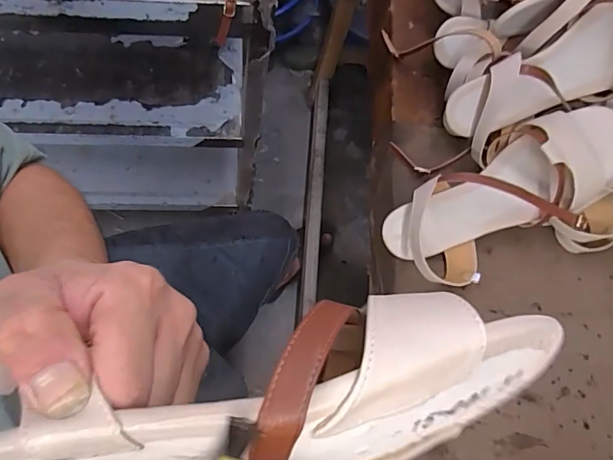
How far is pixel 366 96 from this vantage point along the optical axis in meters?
1.35

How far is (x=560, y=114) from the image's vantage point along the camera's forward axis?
47.0cm

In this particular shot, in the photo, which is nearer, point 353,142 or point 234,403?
point 234,403

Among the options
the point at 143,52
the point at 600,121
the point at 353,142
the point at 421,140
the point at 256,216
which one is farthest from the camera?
the point at 353,142

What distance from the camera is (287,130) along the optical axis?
1.31 metres

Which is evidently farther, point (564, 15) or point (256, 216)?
point (256, 216)

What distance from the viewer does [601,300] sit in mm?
485

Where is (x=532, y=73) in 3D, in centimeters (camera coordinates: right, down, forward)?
(19.8, -14.1, 43.5)

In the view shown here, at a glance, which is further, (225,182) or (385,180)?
(225,182)

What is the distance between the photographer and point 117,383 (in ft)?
0.45

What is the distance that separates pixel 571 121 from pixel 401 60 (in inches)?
7.51

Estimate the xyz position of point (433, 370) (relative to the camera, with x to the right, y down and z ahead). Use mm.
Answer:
(37, 42, 142)

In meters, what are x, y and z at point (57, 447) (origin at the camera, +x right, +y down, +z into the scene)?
(-0.080, 0.069, 0.134)

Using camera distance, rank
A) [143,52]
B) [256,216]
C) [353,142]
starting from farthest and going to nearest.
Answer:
1. [353,142]
2. [143,52]
3. [256,216]

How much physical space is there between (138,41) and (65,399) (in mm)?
820

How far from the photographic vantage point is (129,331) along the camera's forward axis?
148 mm

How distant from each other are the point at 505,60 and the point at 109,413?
45.1 cm

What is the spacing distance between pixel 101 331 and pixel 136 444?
0.125 ft

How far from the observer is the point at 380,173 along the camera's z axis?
1.706ft

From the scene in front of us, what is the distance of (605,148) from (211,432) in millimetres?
443

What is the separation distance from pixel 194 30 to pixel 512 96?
35.7 cm

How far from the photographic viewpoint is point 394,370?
136 mm

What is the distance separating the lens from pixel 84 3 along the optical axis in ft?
1.57
